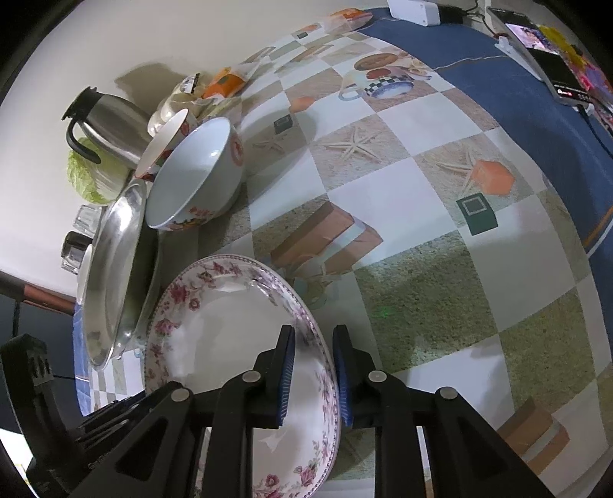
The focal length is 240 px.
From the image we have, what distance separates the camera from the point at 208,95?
30.9 cm

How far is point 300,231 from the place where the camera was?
0.160 m

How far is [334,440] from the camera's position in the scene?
0.282 ft

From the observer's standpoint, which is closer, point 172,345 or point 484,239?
point 484,239

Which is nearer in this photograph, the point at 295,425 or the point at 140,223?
the point at 295,425

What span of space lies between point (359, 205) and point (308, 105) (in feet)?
0.470

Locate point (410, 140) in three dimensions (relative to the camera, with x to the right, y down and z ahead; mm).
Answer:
(72, -94, 141)

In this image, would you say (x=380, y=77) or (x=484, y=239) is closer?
(x=484, y=239)

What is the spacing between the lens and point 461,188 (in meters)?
0.117

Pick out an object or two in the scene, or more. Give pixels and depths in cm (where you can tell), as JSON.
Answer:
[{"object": "white box", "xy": [414, 12]}, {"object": "steel thermos jug", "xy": [107, 126]}, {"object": "phone", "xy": [543, 57]}, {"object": "steel plate", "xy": [114, 268], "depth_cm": 26.0}, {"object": "cabbage", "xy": [91, 179]}]

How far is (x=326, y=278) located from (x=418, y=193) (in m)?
0.078

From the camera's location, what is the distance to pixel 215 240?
0.652 ft

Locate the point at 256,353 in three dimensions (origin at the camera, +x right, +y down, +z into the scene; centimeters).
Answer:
(-3.4, 5.3, 14.0)

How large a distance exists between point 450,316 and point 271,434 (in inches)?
4.99

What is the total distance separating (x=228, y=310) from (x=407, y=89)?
0.797 ft

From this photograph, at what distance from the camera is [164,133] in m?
0.254

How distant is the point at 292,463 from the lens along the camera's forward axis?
103 mm

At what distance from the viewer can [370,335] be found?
12.1 centimetres
